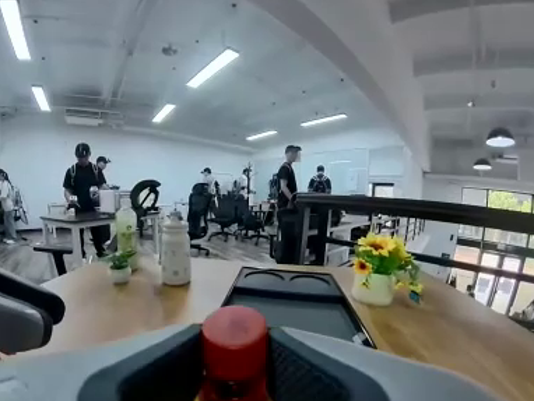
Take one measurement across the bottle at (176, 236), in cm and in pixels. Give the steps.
True size: about 18.9 cm
Endpoints: (176, 210), (176, 284)
Size in pixels = 284 - 210 = 74 px
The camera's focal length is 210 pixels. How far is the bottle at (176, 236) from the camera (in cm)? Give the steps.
Depth = focal length * true size / size in pixels = 210 * 18.9 / 74 = 53.6 cm
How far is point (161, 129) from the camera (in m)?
5.764
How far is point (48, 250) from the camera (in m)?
1.011
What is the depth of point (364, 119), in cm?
417.0
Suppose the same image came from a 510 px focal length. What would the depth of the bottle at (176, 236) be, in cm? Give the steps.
Depth = focal length * true size / size in pixels = 510 * 18.9 / 74 = 130.3 cm
